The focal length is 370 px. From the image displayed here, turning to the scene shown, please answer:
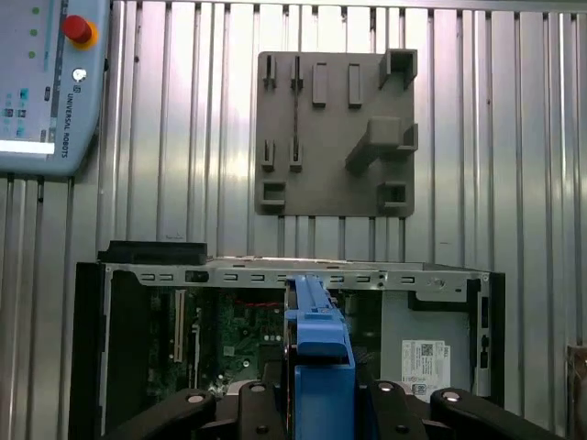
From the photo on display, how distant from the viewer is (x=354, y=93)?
0.473 m

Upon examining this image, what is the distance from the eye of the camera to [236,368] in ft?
1.482

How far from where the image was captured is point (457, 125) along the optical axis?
491 mm

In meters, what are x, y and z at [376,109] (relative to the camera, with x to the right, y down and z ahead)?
(0.113, -0.152, 0.480)

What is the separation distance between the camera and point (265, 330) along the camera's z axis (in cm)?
44.8

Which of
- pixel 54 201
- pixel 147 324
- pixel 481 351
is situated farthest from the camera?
pixel 54 201

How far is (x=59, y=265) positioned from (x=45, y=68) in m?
0.251

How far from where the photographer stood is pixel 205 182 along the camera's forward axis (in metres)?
0.486

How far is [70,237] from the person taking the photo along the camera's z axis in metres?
0.480

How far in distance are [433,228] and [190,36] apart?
41.8 cm

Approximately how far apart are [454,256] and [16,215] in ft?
1.909

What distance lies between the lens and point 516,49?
1.640 feet

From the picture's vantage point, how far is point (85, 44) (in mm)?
447

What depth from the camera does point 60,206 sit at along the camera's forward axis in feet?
1.567

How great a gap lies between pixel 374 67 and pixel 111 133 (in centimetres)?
36.2

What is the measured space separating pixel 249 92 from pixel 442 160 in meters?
0.275

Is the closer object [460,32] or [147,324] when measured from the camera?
[147,324]

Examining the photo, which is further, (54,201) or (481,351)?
(54,201)

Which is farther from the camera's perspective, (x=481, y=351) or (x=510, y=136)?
(x=510, y=136)

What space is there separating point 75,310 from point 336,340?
25.8cm

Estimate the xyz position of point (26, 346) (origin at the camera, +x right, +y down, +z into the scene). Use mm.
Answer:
(-345, 159, 468)

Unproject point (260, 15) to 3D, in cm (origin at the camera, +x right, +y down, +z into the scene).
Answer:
(-4.3, -28.7, 49.6)

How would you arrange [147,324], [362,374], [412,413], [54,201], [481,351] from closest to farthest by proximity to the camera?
[412,413] → [362,374] → [481,351] → [147,324] → [54,201]
